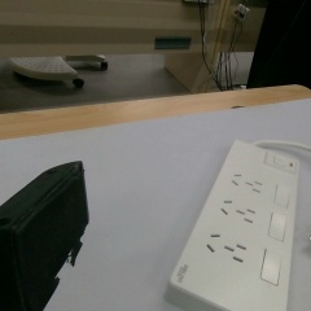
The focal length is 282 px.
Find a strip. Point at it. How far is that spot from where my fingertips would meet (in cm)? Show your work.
Where the fingertips would meet: pixel (205, 174), depth ≈ 11.4 cm
Strip: pixel (242, 227), depth ≈ 25.1 cm
Forward = object depth − fingertip depth = 25.1 − 11.4 = 13.7 cm
Right of the fingertips ≈ 4.5 cm
Down from the fingertips ≈ 5.7 cm
Total distance = √(forward² + right² + down²) = √(13.7² + 4.5² + 5.7²) = 15.5 cm
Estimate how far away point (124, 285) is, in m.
0.219
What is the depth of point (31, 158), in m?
0.314
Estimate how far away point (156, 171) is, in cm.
32.8
